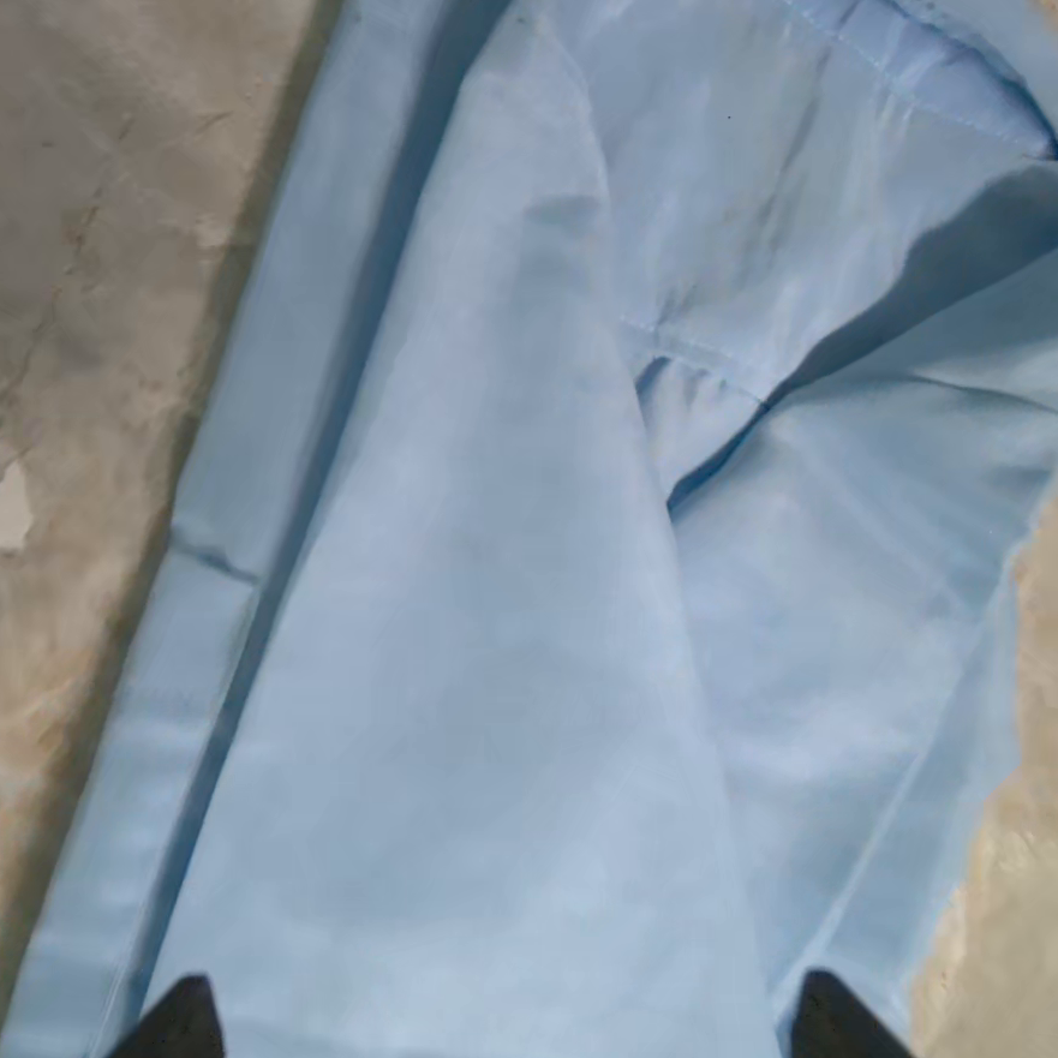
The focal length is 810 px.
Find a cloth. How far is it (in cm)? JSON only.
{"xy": [494, 615], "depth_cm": 20.5}
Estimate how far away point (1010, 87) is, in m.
0.242
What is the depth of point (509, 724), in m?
0.204
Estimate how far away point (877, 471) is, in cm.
22.2
